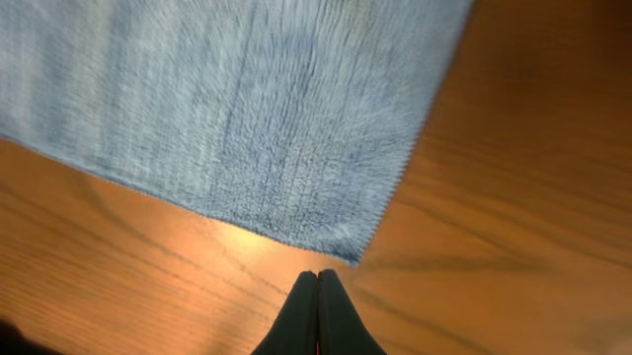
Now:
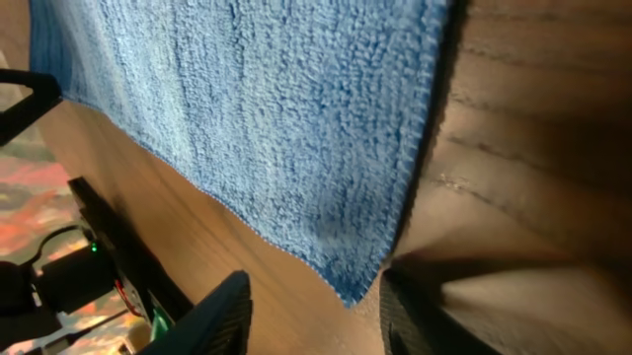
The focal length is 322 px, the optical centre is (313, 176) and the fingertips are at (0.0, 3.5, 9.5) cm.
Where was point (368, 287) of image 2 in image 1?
[362, 255]
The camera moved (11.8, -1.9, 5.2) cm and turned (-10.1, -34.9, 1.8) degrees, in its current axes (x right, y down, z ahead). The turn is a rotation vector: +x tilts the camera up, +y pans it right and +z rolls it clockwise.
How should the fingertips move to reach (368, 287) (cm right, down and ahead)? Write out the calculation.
In image 1: (362, 255)
Lens distortion: small
With the camera's turn undone = (362, 255) rotated by (10.1, 34.9, -1.8) degrees = (616, 206)
Parallax in x = 616 − 368 = 248 px
Pixels from centre = 616 − 313 = 303 px
Depth = (focal length × move right − pixels from centre × move ahead) / parallax = (322 × 11.8 − 303 × 5.2) / 248 = (3799.6 − 1575.6) / 248 = 2224 / 248 = 9.0 cm
Right of the camera = (x − centre x) × depth / focal length = (368 − 313) × 9.0 / 322 = 1.5 cm
Down from the camera = (y − centre y) × depth / focal length = (287 − 176) × 9.0 / 322 = 3.1 cm
From the fingertips = (right, down, depth) − fingertips = (1.5, 3.1, 9.0) − (0.0, 3.5, 9.5) = (1.5, -0.4, -0.5) cm
Between the fingers? yes
